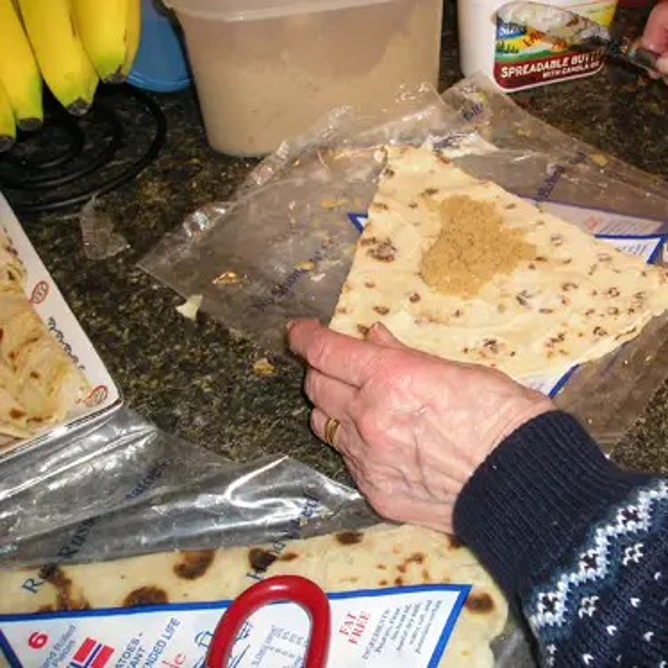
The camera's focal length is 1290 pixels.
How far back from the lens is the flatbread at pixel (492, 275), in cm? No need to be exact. About 80 centimetres.
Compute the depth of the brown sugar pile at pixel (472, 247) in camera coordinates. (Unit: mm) About 816 millimetres.
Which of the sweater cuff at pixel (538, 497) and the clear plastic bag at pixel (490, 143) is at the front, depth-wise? The sweater cuff.
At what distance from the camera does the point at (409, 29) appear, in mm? About 875 millimetres.
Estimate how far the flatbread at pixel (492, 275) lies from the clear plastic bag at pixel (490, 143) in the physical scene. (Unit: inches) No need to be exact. About 6 inches.
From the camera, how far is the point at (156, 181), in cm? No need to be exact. About 89 centimetres.
